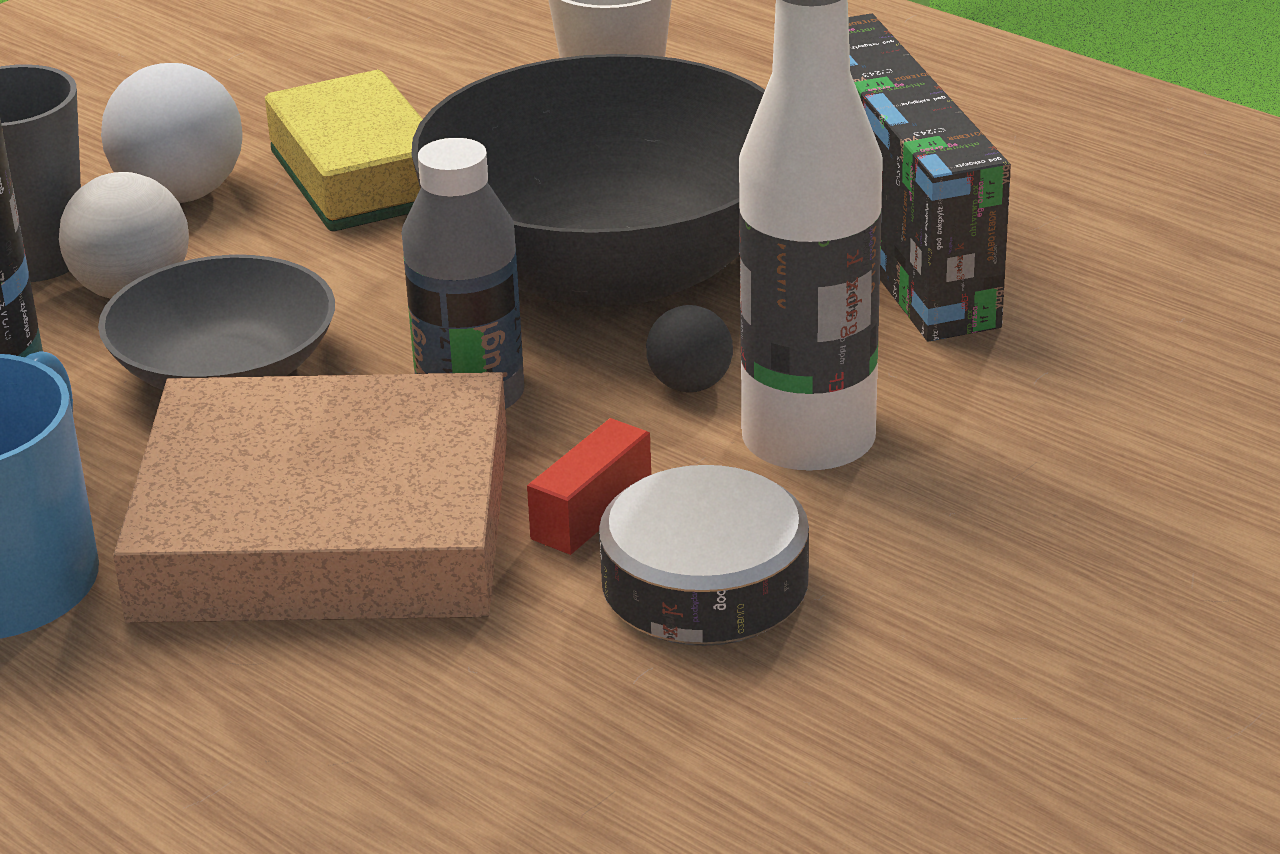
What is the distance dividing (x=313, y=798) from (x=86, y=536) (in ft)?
0.58

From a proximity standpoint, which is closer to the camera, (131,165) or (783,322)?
(783,322)

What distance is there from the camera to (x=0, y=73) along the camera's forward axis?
129.8 centimetres

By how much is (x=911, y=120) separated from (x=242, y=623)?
1.314ft

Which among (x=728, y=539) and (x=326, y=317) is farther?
(x=326, y=317)

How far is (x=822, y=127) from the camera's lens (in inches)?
41.88

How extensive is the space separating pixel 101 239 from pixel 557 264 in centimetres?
22.3

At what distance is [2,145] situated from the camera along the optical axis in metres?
1.13

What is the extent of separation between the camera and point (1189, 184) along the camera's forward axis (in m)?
1.35

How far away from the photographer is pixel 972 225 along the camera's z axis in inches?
47.36

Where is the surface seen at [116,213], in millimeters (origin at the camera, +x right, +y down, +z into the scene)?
(-250, -102, 1246)

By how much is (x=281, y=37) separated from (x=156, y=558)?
1.838 ft

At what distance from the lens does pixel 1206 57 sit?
2.94m

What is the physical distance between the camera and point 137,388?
121.9cm

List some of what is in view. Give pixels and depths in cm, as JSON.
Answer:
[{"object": "bottle", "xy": [462, 269], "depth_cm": 114.6}]

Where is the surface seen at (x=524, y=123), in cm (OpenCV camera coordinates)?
(-5.9, -15.6, 134.0)

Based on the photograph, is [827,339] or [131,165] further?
[131,165]

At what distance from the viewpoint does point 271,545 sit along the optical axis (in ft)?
3.45
